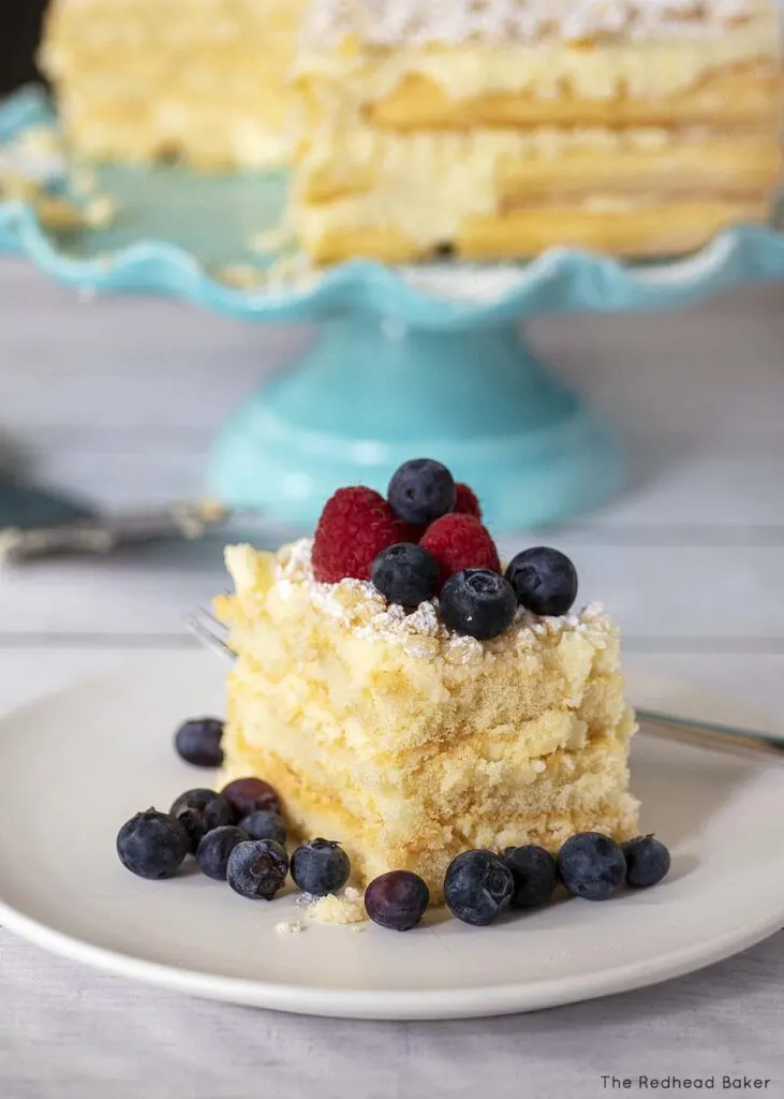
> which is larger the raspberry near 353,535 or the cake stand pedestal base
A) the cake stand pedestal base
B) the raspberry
A
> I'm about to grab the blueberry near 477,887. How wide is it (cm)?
1.5 centimetres
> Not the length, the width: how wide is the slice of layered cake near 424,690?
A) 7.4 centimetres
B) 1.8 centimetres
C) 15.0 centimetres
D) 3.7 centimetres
A
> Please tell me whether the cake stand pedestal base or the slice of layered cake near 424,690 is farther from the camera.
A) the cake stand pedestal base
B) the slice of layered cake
A
